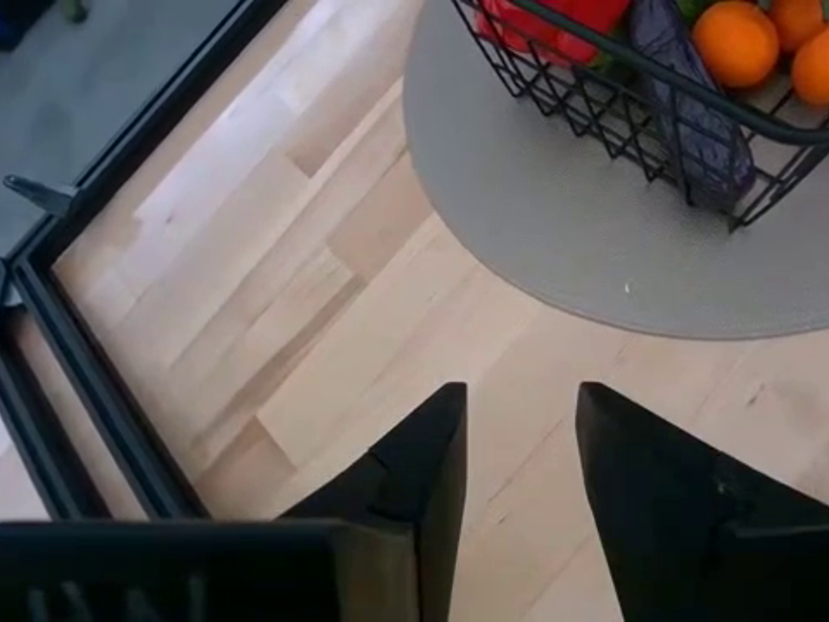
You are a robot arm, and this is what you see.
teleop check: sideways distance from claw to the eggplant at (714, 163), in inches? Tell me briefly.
I'd say 4.0 inches right.

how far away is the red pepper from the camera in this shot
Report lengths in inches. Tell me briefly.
It's 9.7 inches away.

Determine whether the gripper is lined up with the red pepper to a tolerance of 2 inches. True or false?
False.

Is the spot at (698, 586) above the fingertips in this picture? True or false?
False.

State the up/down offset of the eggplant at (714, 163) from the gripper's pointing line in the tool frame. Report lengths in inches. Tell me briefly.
Around 1.4 inches up, I think.

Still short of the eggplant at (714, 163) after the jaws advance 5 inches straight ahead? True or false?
True.

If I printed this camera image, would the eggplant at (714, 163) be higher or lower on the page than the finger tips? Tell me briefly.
In the camera image, the eggplant at (714, 163) appears higher than the finger tips.

